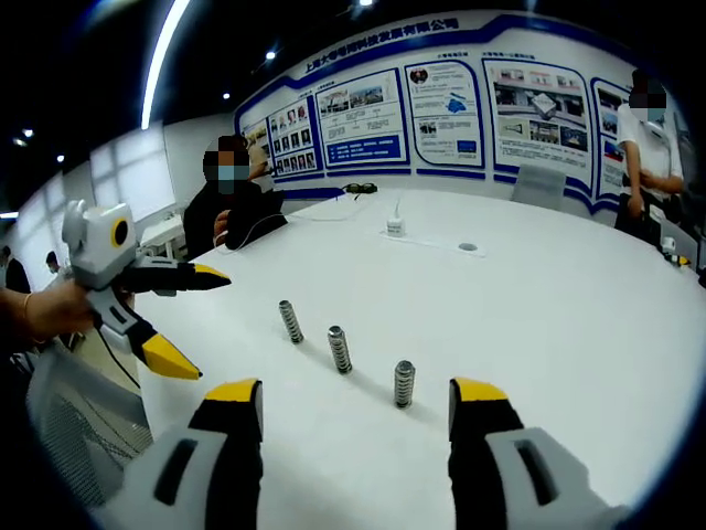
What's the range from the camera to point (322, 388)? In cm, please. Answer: 21.2 centimeters.
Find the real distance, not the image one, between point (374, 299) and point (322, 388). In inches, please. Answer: 6.2 inches.
